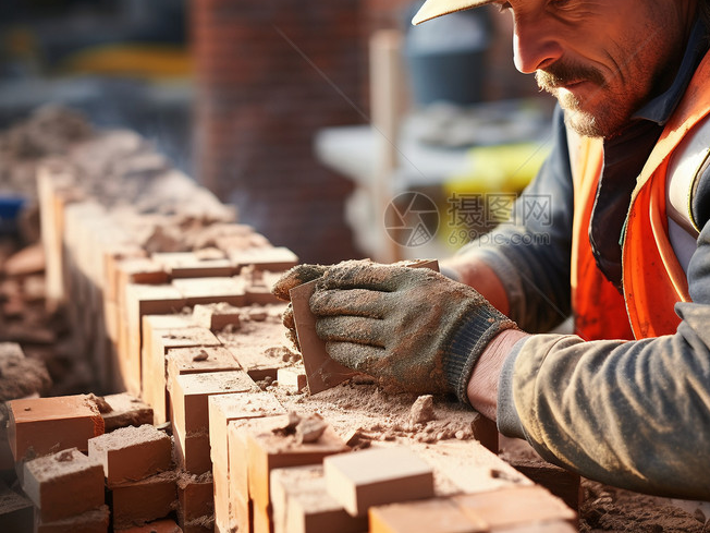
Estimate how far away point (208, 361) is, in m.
2.215
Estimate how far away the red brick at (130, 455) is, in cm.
204.9
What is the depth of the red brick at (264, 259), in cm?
288.5
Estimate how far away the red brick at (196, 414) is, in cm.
207.2
